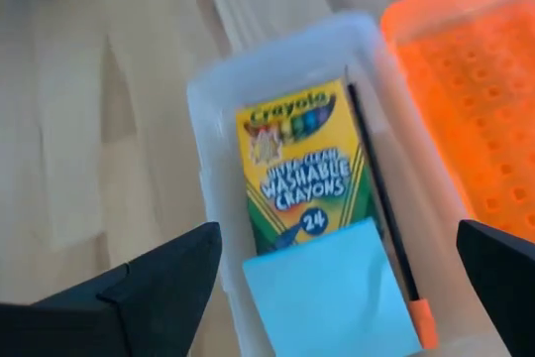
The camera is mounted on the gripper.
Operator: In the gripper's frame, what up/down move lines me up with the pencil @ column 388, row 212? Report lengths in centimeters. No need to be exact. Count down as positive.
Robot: 3
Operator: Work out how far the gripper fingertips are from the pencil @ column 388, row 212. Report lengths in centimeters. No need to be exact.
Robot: 9
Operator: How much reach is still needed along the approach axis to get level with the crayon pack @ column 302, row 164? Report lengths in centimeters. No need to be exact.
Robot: 8
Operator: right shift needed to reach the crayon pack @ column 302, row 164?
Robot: no
